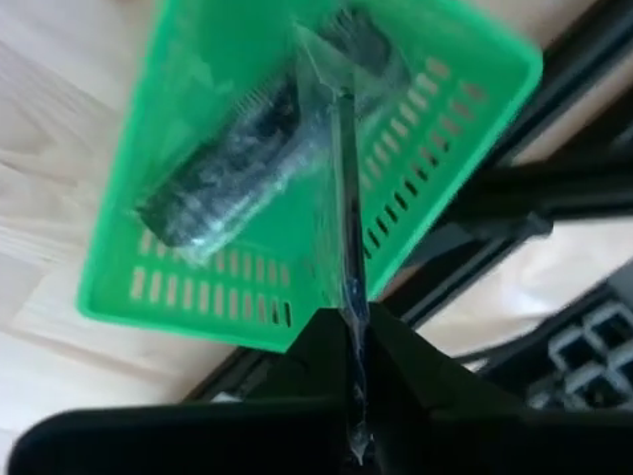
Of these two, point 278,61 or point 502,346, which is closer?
point 278,61

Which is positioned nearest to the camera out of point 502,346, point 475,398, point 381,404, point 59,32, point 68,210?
point 475,398

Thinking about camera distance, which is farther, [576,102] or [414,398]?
[576,102]

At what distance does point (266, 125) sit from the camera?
0.165 m

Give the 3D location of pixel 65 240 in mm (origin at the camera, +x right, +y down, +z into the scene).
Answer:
(-118, 2, 200)

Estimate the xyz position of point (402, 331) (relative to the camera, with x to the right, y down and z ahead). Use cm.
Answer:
(1.7, 1.9, 8.7)

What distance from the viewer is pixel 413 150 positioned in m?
0.177

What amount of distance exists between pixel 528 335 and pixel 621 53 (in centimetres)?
23.5

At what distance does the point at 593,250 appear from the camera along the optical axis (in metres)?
0.304

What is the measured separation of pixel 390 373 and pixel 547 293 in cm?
29.9

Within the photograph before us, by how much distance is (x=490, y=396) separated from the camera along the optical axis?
0.061m

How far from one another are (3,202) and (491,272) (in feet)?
0.915

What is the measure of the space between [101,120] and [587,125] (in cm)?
23.5

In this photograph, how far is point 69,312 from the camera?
22.6 cm

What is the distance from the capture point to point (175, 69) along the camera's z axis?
163 millimetres

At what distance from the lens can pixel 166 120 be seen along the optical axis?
0.570 ft

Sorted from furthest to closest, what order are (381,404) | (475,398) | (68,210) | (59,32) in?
(68,210), (59,32), (381,404), (475,398)

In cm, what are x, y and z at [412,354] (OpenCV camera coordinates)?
(1.7, 2.1, 7.5)

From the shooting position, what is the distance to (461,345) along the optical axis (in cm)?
33.9

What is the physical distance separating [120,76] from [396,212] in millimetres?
121

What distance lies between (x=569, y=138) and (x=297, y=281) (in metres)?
0.165

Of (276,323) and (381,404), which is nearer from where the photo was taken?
(381,404)

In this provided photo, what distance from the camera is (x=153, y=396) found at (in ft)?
0.937
